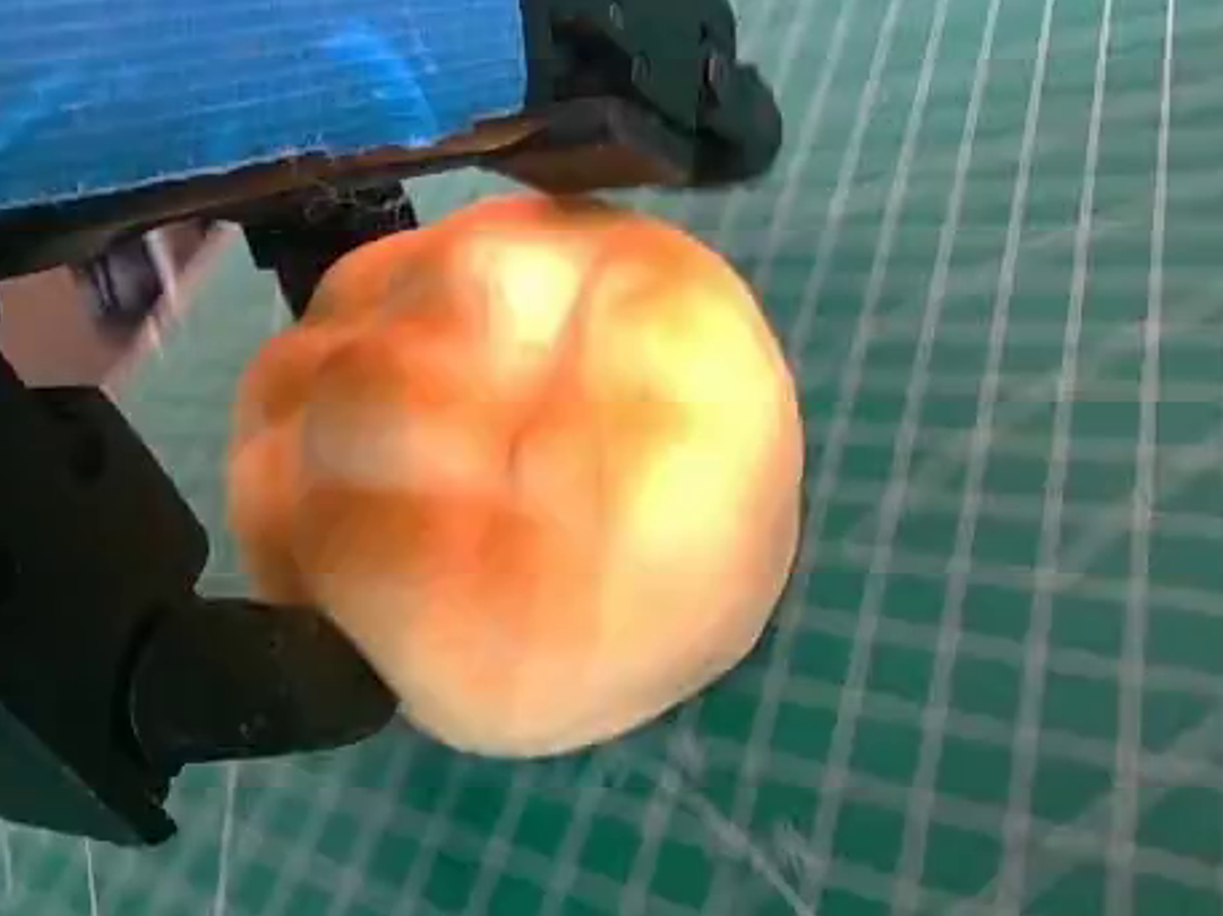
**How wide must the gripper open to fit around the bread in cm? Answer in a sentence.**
To fit around the bread, the fingers should spread 6.5 cm.

